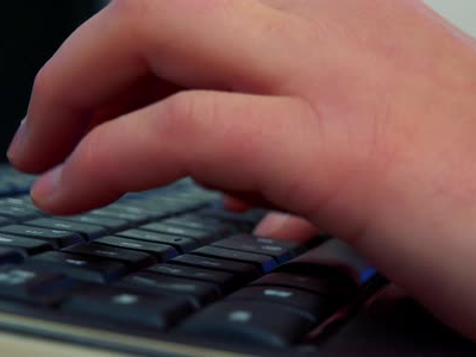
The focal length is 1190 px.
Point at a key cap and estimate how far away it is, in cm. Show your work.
Position in the image: (249, 324)
Edges: (185, 321), (311, 326)
Span in the image = √((311 − 185)² + (326 − 321)²) = 126 px
Physical span ≈ 2.0 cm
Depth = focal length × physical span ÷ span in the image = 1190 × 2.0 ÷ 126 = 18.9 cm
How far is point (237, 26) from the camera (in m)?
0.224
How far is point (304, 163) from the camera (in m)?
0.211
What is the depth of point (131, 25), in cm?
23.0
